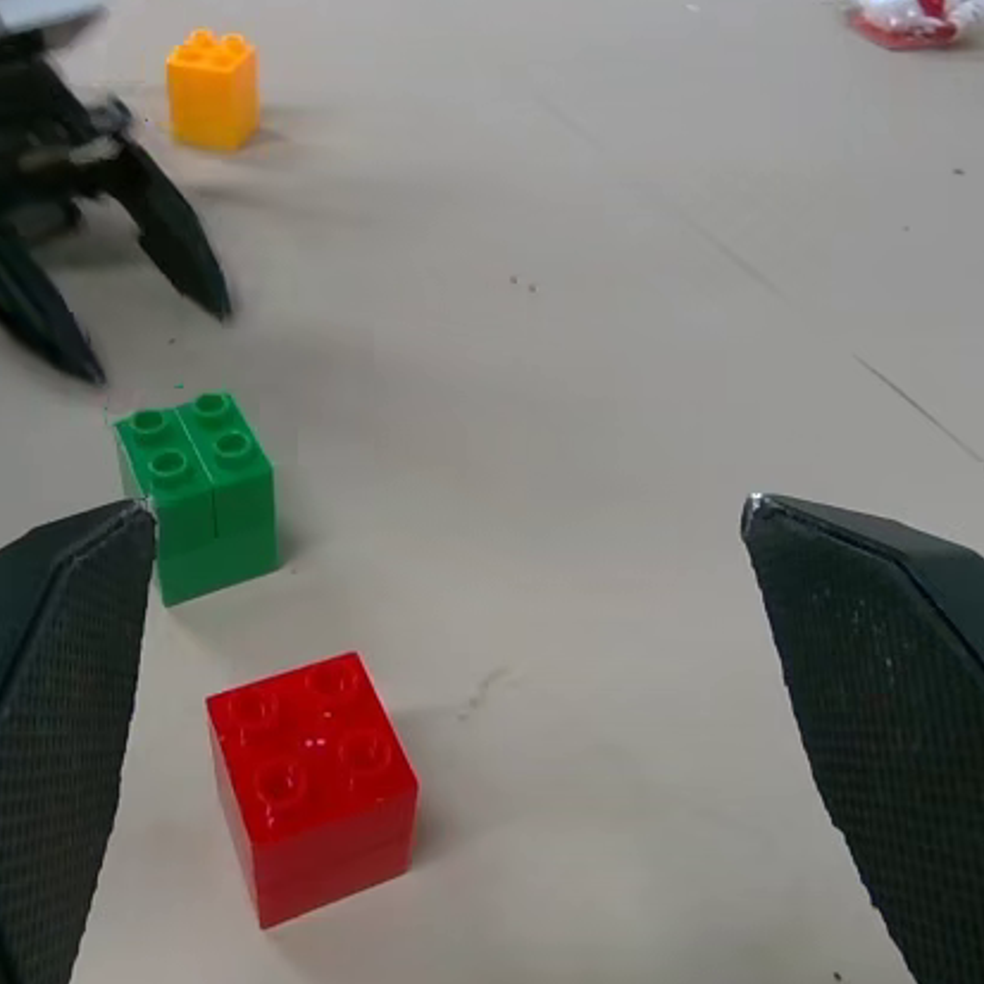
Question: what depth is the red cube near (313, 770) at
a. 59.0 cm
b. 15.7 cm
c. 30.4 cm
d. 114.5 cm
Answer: b

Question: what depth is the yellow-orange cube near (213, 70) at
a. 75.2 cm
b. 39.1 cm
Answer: b

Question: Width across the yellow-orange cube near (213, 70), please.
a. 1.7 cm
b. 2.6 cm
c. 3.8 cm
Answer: c

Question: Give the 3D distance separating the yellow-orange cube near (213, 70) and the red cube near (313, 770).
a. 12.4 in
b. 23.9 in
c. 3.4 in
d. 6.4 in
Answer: a

